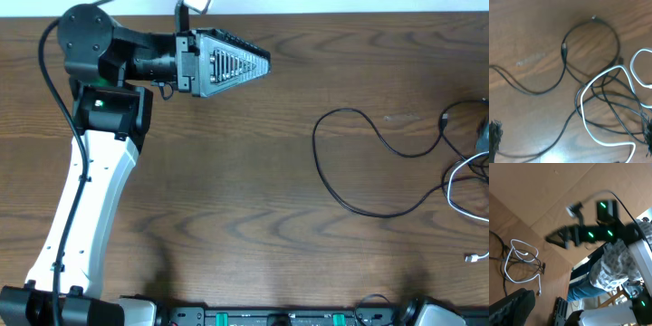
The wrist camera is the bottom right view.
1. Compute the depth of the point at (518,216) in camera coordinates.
96.2 centimeters
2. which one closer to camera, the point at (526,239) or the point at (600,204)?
the point at (600,204)
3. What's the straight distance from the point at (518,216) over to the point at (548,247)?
25.8 centimeters
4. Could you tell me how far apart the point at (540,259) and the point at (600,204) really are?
55.0 centimeters
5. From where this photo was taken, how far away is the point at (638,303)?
43.8 centimeters
